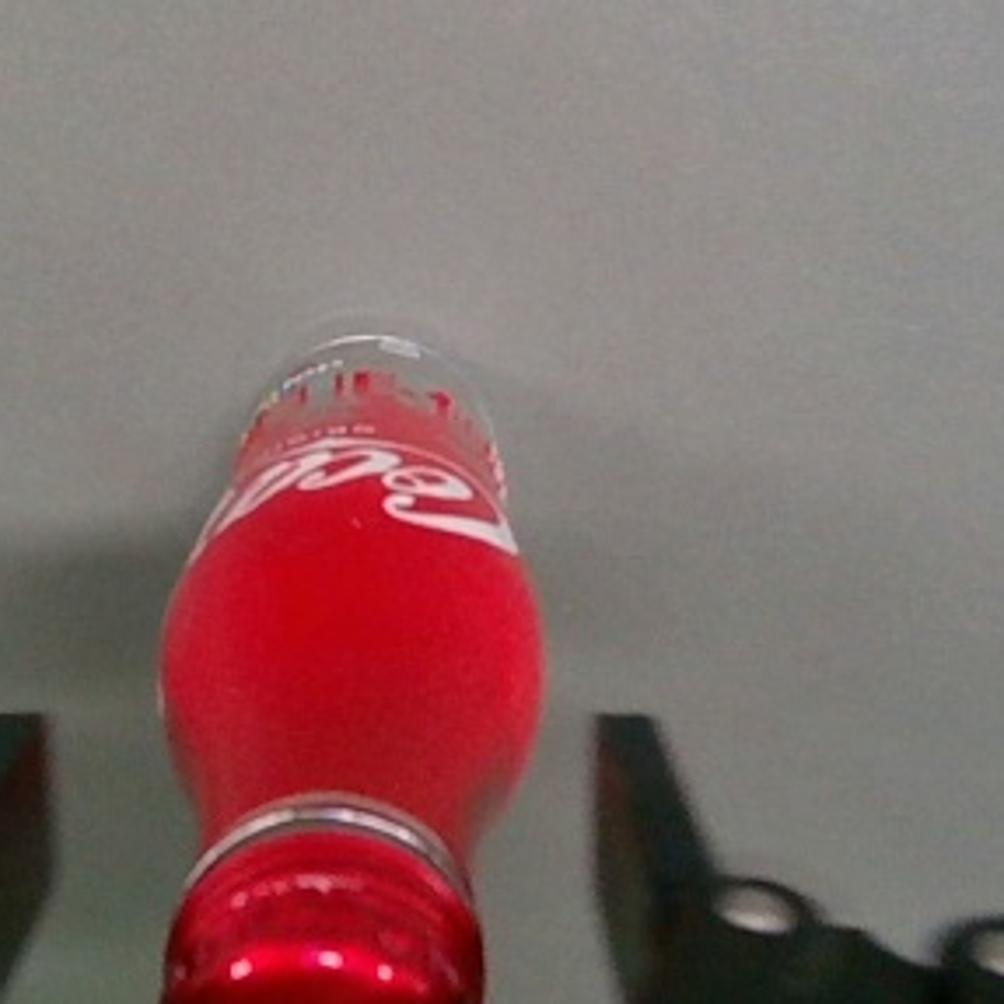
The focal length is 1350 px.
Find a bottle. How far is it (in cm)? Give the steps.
Location: (351, 641)
Edges: (171, 739), (531, 746)
Apparent size = sqrt((531 - 171)^2 + (746 - 739)^2) = 360 px
Physical size ≈ 3.9 cm
Depth = focal length * physical size / apparent size = 1350 * 3.9 / 360 = 14.6 cm
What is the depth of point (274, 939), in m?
0.099
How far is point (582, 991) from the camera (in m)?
0.309
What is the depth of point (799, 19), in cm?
27.4
